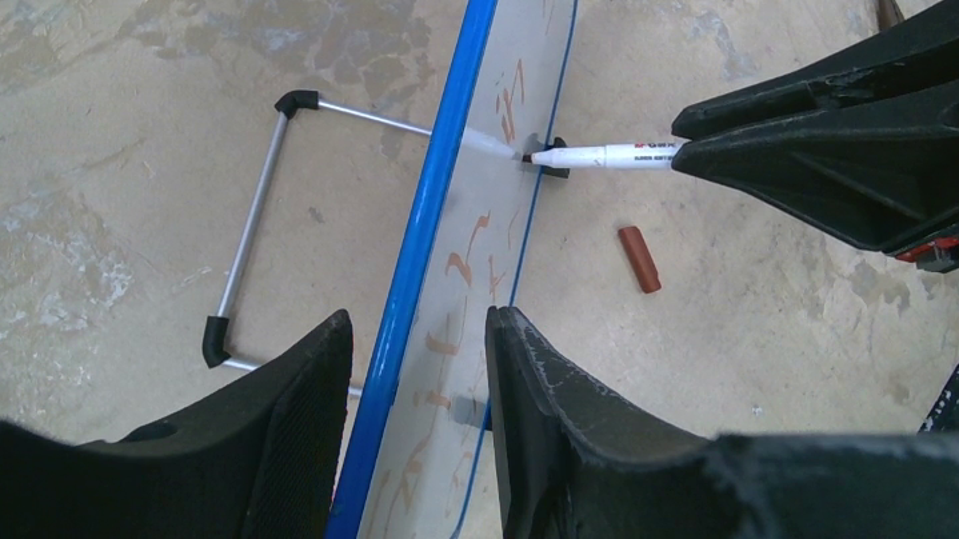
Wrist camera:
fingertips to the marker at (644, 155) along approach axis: 7.8cm
